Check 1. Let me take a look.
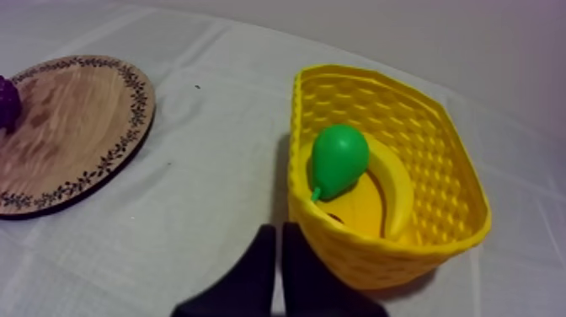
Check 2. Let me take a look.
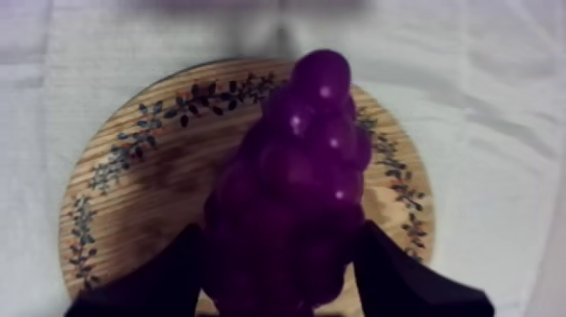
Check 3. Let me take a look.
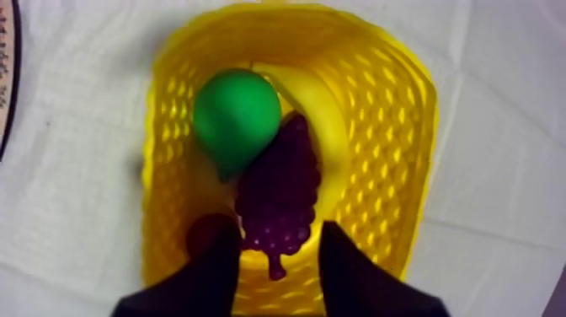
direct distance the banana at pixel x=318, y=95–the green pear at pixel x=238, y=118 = 7.1 centimeters
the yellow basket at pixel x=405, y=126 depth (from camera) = 23.0 centimeters
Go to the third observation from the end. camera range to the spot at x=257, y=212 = 31.6 centimeters
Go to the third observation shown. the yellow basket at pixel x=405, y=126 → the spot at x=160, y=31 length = 20.9 centimeters
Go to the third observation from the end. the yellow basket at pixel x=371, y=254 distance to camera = 20.0 centimeters
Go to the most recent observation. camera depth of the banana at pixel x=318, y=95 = 24.9 centimeters
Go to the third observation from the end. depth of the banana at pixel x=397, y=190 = 33.9 centimeters
